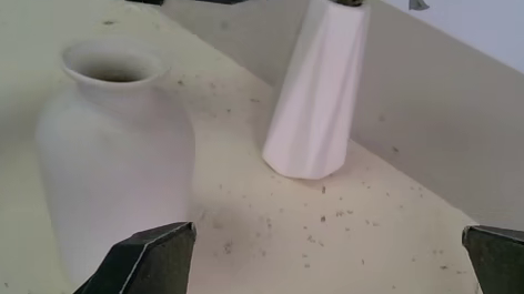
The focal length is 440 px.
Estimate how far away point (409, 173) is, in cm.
43.3
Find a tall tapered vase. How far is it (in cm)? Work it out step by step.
Location: (310, 128)
Edges: (297, 178), (347, 6)
Size in the image = √((347 − 297)² + (178 − 6)²) = 179 px
Real size ≈ 14.0 cm
Depth = focal length × real size / size in the image = 440 × 14.0 / 179 = 34.4 cm
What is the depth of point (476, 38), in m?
0.666
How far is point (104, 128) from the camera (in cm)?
19.4
